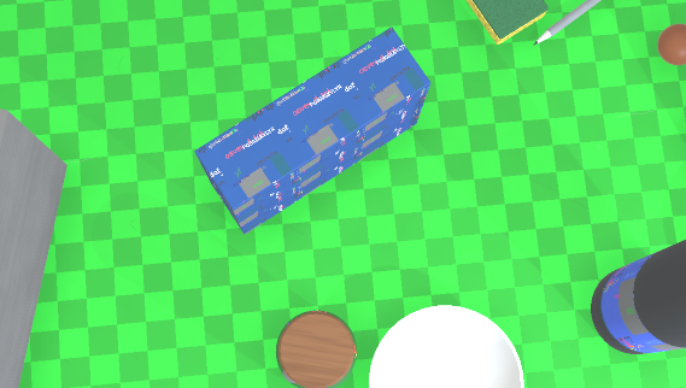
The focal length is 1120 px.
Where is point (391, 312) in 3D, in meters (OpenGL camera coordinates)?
(0.048, -0.118, -1.113)

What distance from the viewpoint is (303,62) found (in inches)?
45.57

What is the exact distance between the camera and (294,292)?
3.657 ft

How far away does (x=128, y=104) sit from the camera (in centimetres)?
114.6

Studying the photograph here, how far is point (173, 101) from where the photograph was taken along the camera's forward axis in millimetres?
1147

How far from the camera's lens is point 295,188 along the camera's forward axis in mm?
1064

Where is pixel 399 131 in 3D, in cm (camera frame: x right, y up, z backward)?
(5.7, 6.3, -113.0)

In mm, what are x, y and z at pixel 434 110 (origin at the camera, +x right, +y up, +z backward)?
(95, 86, -1151)

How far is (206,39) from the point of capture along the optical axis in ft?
3.805

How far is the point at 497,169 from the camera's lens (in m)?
1.141

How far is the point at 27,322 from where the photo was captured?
1084mm

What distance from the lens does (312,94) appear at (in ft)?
3.253
